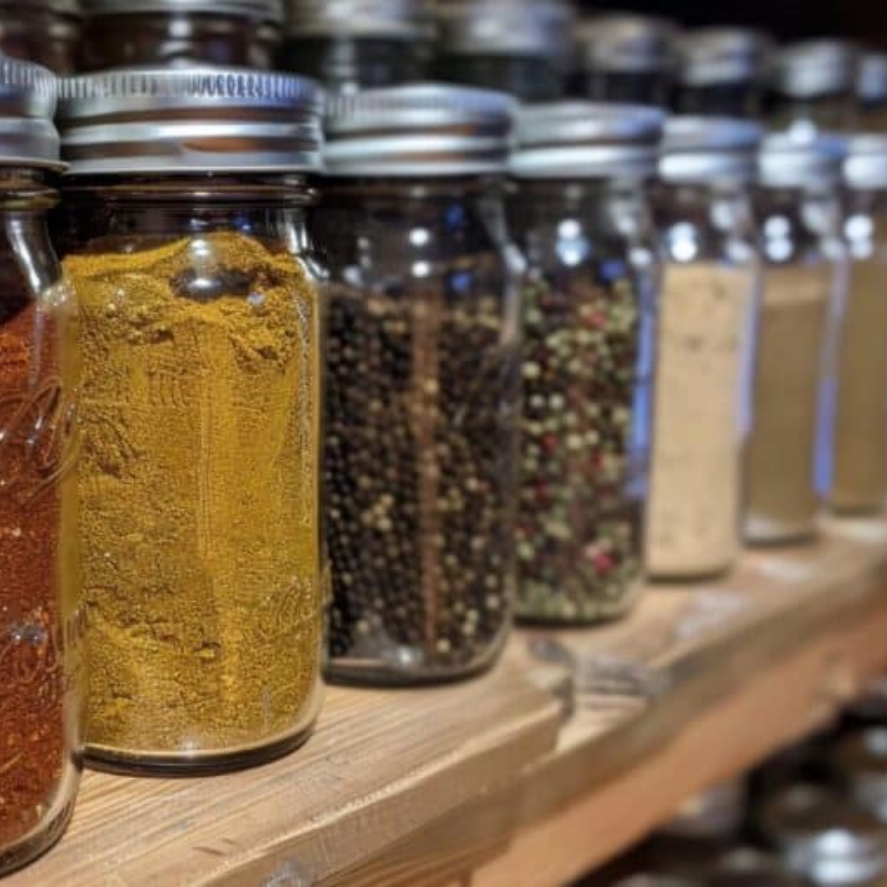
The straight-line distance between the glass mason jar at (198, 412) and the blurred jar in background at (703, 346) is 26.4 centimetres.
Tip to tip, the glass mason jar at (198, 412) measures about 17.4 centimetres.
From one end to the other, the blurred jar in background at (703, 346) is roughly 16.3 centimetres.
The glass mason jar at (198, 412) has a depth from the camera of 47.6 centimetres.
